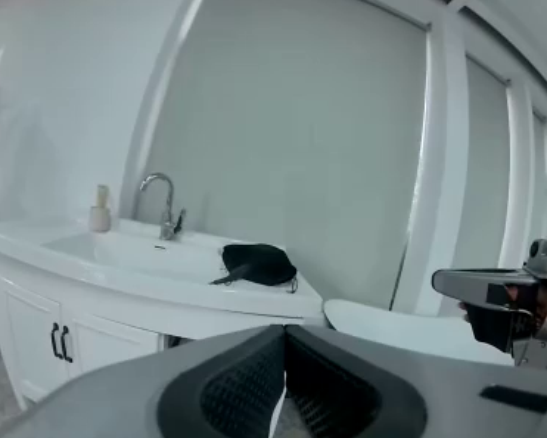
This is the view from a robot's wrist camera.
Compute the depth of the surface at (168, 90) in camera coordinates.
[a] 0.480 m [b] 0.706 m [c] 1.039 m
c
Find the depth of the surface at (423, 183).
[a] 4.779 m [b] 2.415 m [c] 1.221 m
c
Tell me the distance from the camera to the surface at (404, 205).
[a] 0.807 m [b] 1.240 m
b
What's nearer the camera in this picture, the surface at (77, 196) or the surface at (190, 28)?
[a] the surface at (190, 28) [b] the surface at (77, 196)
b
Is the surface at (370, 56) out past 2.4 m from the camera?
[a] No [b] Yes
a
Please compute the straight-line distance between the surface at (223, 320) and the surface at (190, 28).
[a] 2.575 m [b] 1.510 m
b
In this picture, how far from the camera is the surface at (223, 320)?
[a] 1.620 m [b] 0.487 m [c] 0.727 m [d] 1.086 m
b
